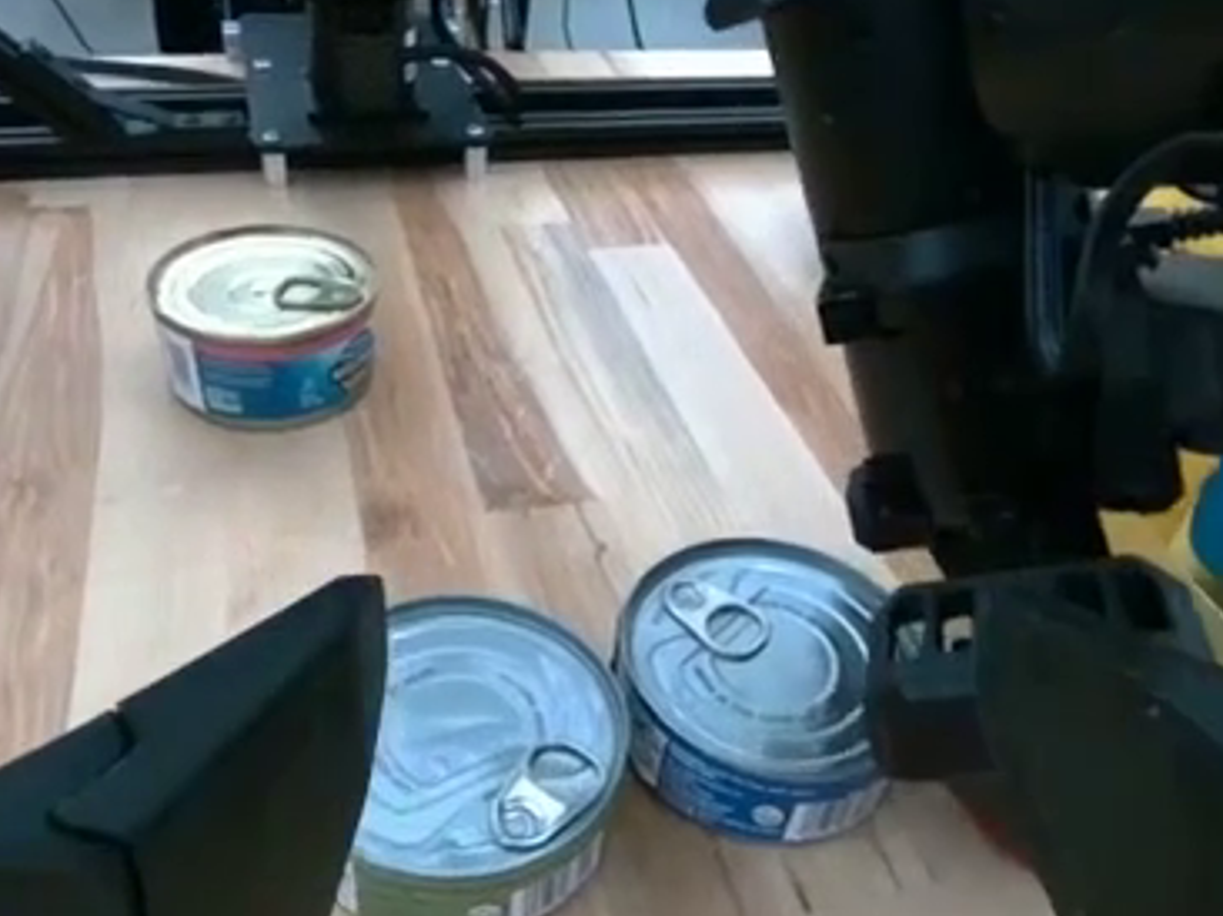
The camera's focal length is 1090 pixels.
Prompt: Is a rightward move in the image the correct choice for getting from the tin can at (x=262, y=295) to the silver food can at (x=506, y=723)?
(A) no
(B) yes
Response: B

Prompt: Would pulling the tin can at (x=262, y=295) to the right bring it closer to the centre of the photo?
(A) no
(B) yes
Response: B

Prompt: Cutting away the image from the bottom up, is the silver food can at (x=506, y=723) gone before the tin can at (x=262, y=295)?
(A) no
(B) yes
Response: B

